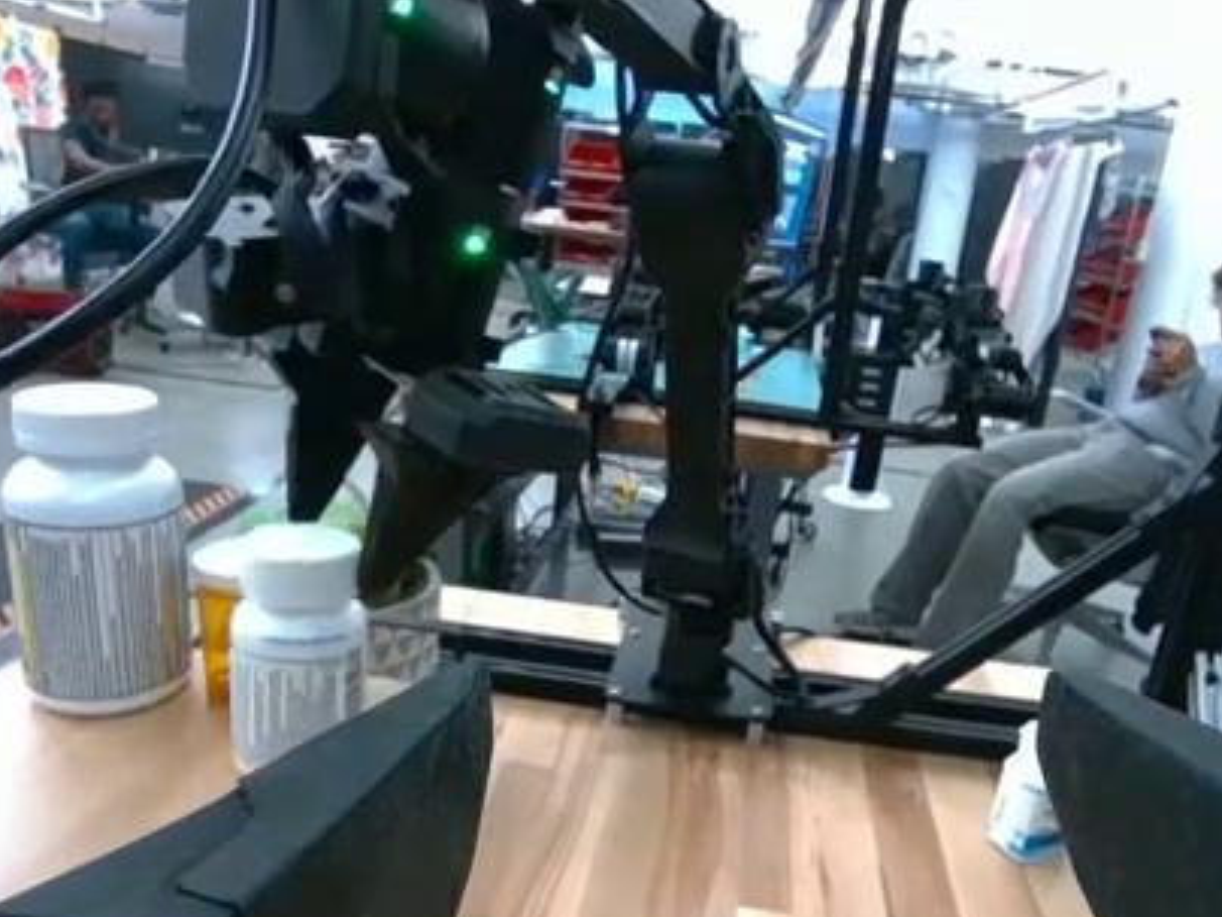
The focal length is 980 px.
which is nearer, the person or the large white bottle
The large white bottle

